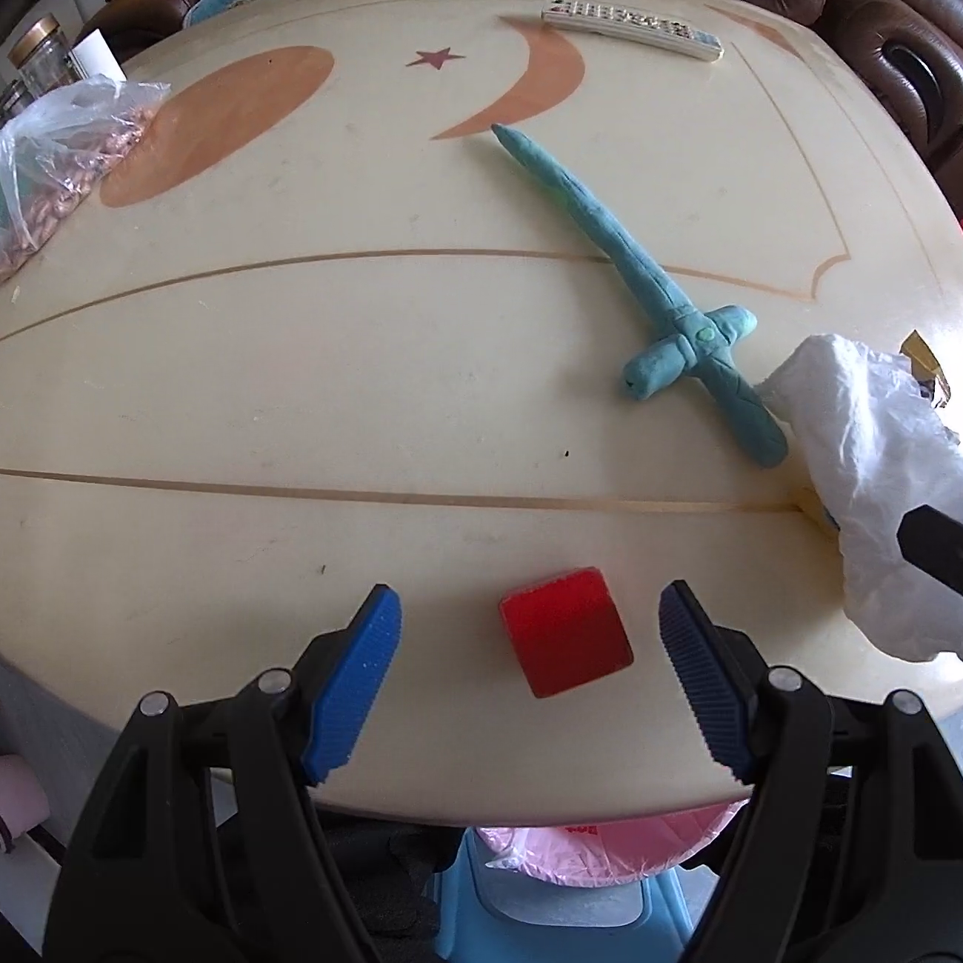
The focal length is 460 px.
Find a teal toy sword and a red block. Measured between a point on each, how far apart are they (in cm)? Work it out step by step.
Teal toy sword: pixel (695, 342), depth ≈ 14.9 cm
Red block: pixel (564, 627), depth ≈ 11.3 cm
Offset across the image ≈ 9.9 cm
Depth offset = 14.9 − 11.3 = 3.6 cm
Straight-line distance = √(offset across the image² + depth offset²) = √(9.9² + 3.6²) = 10.5 cm
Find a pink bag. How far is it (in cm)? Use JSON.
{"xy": [630, 850], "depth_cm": 31.6}
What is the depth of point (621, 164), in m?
0.184
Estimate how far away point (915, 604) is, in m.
0.111
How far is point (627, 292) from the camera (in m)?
0.168
